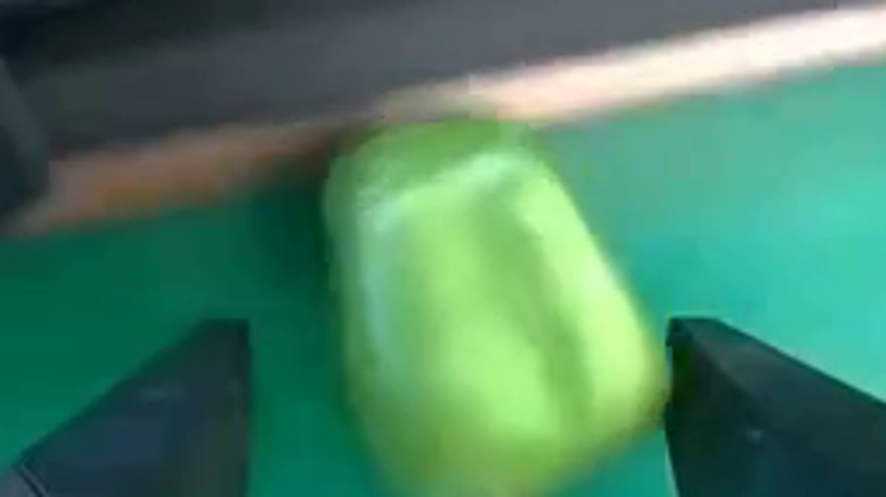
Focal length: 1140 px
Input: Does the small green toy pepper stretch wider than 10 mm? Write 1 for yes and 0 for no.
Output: 1
